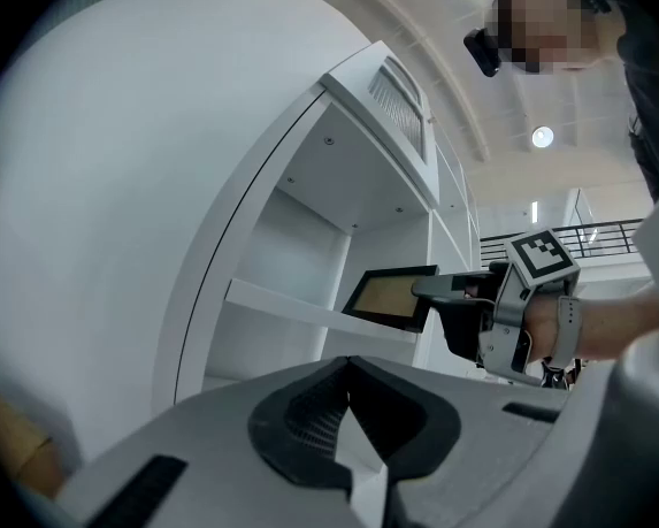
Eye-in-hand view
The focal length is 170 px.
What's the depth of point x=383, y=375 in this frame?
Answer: Point x=383, y=375 sits about 0.076 m away.
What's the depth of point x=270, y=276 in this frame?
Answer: Point x=270, y=276 sits about 0.354 m away.
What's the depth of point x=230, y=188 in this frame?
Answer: Point x=230, y=188 sits about 0.107 m away.
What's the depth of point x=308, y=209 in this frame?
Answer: Point x=308, y=209 sits about 0.423 m away.
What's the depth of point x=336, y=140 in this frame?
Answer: Point x=336, y=140 sits about 0.227 m away.
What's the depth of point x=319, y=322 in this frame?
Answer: Point x=319, y=322 sits about 0.137 m away.
